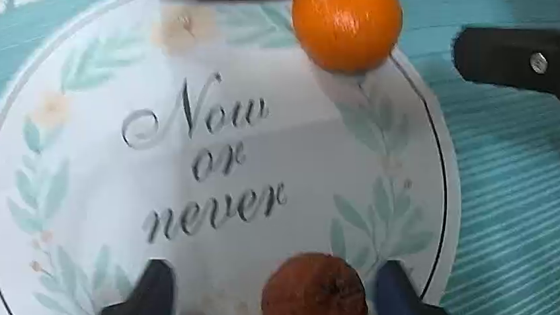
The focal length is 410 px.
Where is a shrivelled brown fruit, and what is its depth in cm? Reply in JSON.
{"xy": [315, 304], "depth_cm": 10.7}
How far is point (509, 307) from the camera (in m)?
0.133
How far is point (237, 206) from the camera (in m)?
0.144
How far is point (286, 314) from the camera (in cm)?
10.6
